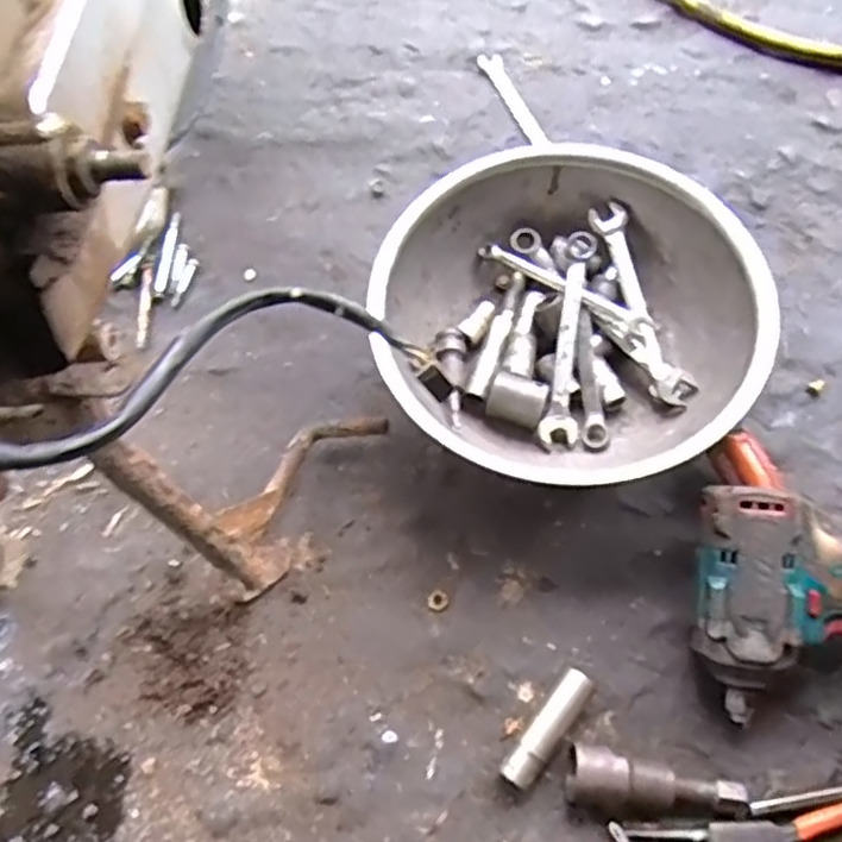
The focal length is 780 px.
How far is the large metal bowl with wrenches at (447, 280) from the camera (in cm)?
55.9
